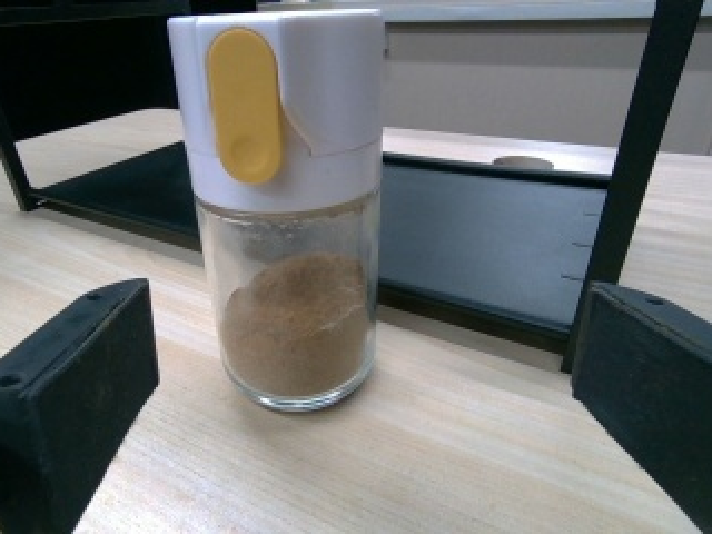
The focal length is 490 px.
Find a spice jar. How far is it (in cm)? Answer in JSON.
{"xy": [277, 72], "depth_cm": 13.0}
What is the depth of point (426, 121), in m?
1.64
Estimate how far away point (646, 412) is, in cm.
7.9
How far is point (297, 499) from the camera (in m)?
0.17
